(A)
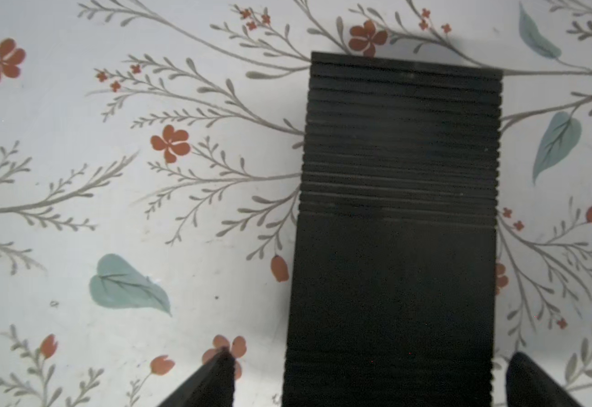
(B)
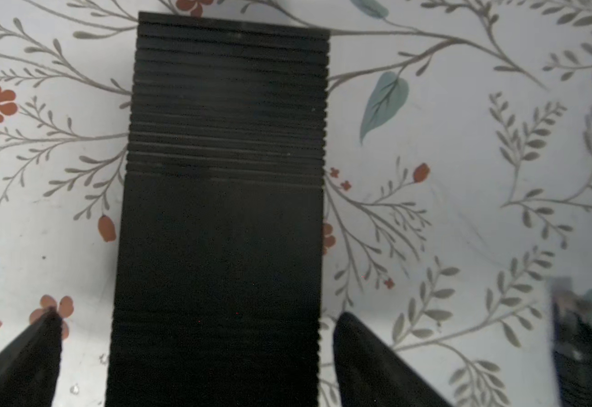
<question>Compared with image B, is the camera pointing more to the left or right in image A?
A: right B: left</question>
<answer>B</answer>
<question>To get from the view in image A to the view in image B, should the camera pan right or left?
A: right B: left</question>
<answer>A</answer>
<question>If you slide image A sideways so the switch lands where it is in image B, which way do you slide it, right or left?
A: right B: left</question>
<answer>B</answer>
